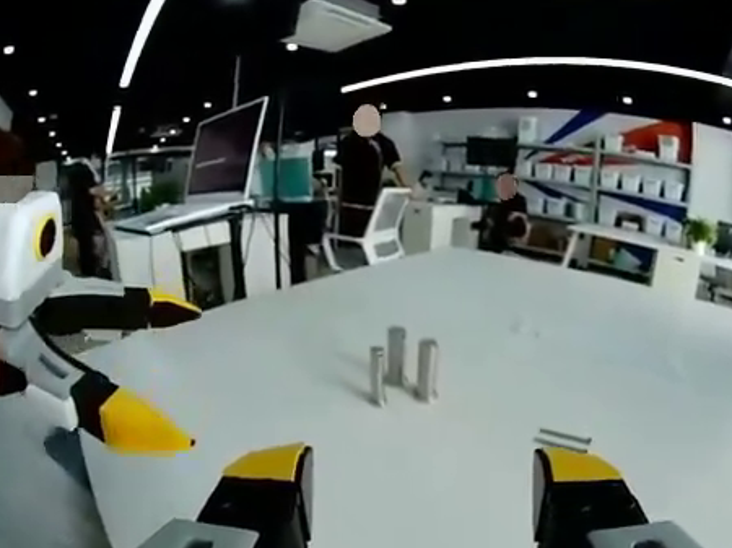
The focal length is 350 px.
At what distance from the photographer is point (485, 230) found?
3.926m

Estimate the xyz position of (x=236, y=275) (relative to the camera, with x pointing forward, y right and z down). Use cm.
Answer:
(93.7, -37.0, 0.1)

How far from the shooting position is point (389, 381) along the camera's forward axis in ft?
1.199

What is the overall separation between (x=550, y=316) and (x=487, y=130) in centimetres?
547.9

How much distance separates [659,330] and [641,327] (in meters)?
0.042

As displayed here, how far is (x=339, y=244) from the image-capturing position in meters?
2.503

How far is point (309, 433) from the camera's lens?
0.286m

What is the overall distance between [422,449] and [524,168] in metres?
5.490

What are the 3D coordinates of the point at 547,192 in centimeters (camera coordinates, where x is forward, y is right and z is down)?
(460.6, 270.2, -128.1)

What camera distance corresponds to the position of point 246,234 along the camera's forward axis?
209.9 centimetres

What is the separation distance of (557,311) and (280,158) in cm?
166.2

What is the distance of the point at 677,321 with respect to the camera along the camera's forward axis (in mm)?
519

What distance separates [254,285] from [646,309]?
6.929 ft

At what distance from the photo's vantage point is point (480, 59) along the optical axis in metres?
3.786

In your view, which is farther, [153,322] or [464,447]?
[464,447]

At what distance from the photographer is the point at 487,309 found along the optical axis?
1.952ft

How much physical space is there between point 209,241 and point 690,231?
3.845m

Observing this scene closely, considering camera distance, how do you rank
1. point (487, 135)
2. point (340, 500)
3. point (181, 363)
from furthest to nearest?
point (487, 135)
point (181, 363)
point (340, 500)

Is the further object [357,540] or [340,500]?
[340,500]

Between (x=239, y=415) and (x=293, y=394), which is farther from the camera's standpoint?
(x=293, y=394)

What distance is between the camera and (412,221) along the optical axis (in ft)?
11.685

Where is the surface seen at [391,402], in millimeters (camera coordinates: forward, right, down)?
(335, 24, 131)

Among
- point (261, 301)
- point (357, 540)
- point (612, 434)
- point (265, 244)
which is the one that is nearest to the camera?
point (357, 540)
